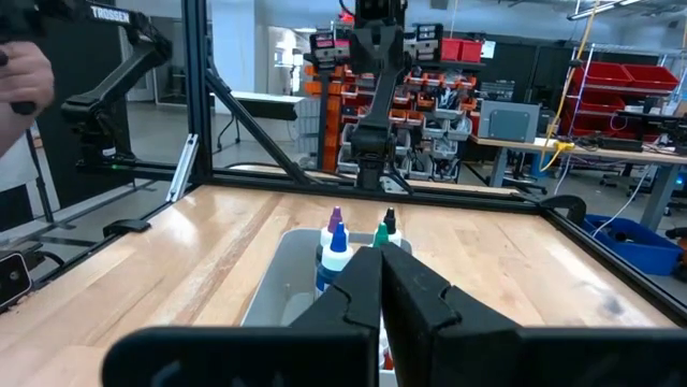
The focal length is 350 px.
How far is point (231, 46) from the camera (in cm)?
460.5
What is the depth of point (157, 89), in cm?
489.9
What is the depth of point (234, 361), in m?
0.036
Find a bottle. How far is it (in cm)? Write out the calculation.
Position in the image: (337, 253)
Endpoints: (315, 290), (347, 237)
Size in pixels = √((347 − 315)² + (290 − 237)²) = 62 px
Real size ≈ 6.0 cm
Depth = focal length × real size / size in pixels = 350 × 6.0 / 62 = 33.9 cm
